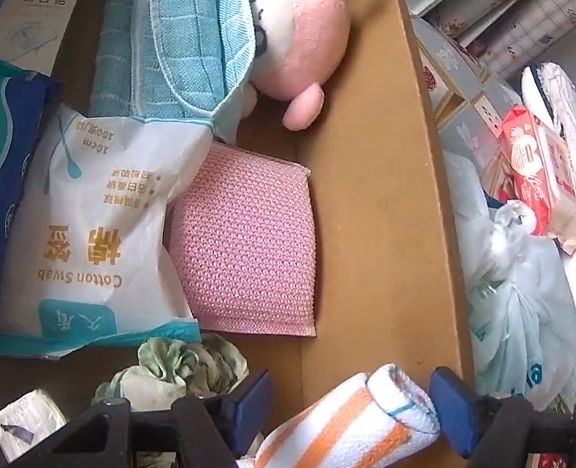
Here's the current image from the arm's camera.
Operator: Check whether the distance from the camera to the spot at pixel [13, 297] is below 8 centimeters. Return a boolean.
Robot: false
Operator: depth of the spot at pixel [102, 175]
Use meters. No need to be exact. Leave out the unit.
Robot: 0.17
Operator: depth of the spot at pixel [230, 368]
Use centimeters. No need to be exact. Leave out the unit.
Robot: 19
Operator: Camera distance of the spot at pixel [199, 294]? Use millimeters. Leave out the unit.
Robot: 193
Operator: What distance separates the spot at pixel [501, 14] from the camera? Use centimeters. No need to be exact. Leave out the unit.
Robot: 152
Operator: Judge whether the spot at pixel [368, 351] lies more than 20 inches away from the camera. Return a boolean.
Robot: false
